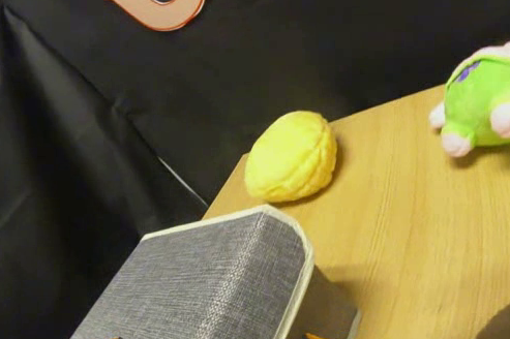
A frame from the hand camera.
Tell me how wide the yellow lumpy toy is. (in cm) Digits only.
14.5

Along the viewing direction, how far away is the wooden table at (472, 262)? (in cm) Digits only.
23.8

